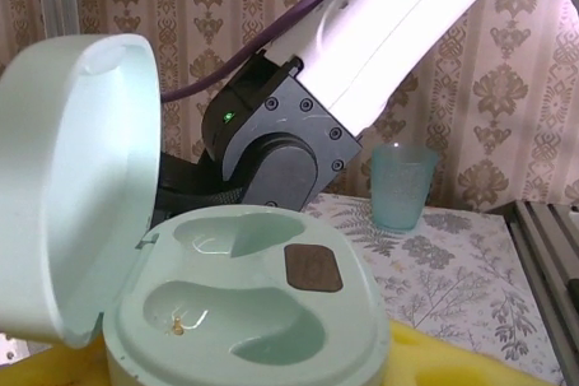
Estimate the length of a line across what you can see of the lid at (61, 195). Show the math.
True size ≈ 3.8 cm
Opposite edges: (40, 339), (86, 35)
Size in pixels = sqrt((86 - 40)^2 + (339 - 35)^2) = 307 px
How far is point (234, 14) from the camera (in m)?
0.746
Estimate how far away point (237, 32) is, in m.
0.754
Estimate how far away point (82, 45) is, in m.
0.064
